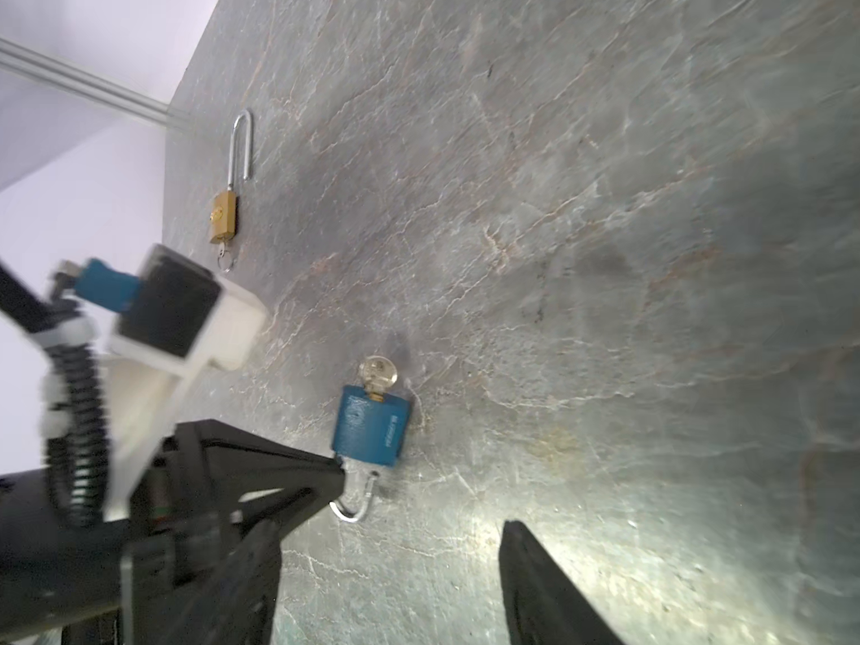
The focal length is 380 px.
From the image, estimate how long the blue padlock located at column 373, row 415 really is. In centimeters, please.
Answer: 5.7cm
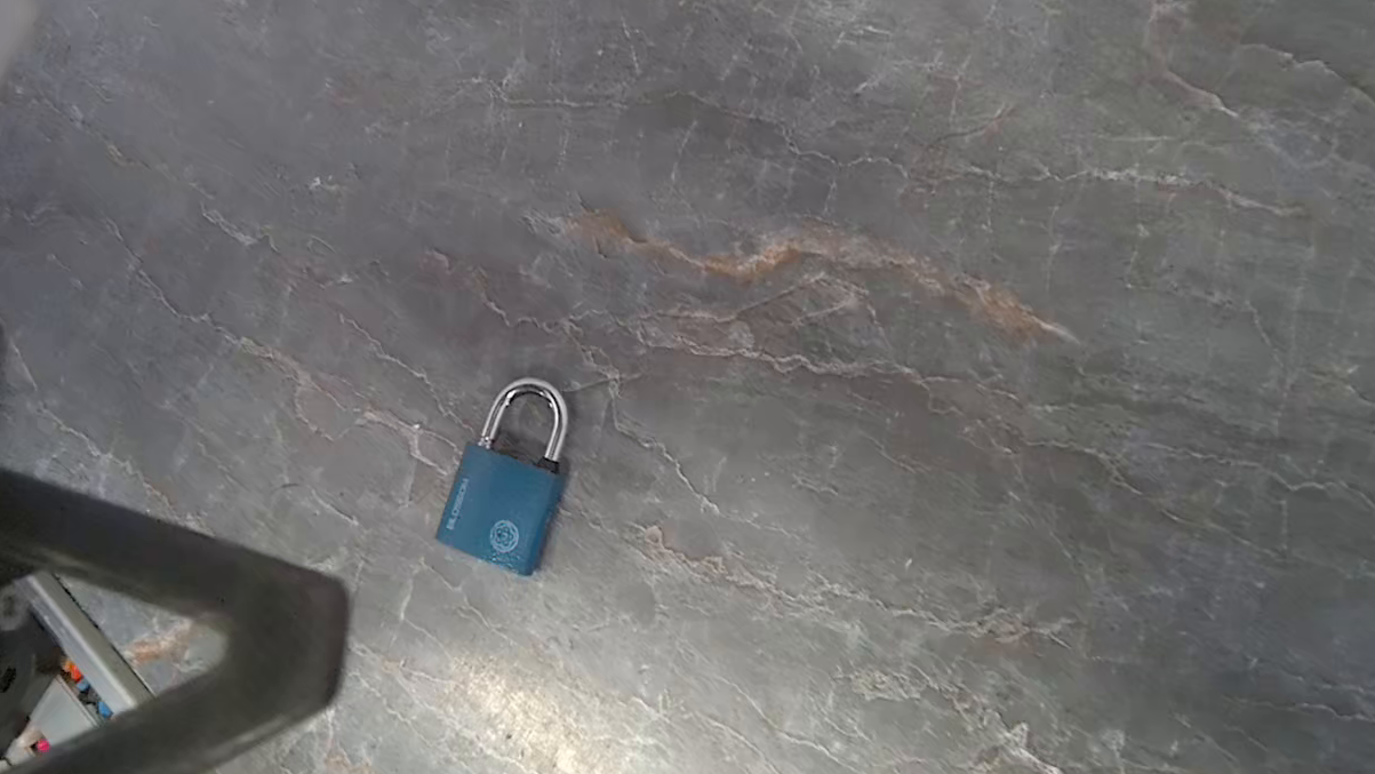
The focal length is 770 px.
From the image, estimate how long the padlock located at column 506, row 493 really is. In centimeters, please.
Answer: 6.3cm
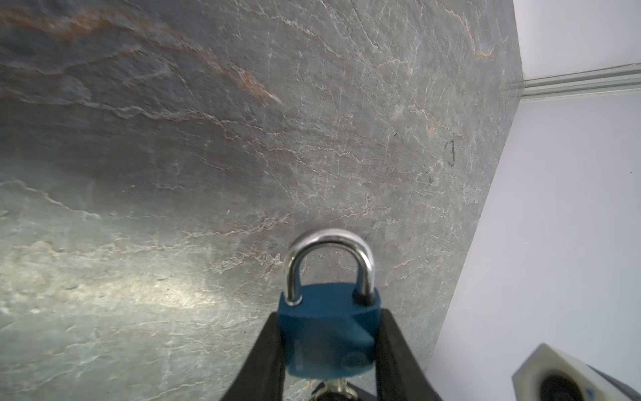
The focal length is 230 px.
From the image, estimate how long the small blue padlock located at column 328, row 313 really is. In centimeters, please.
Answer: 5.4cm
